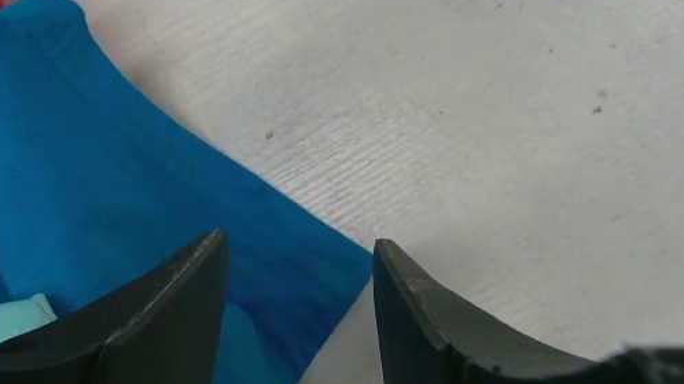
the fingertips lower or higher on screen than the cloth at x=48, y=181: lower
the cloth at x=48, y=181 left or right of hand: left
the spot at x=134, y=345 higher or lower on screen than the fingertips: lower
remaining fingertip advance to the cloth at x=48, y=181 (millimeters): 14
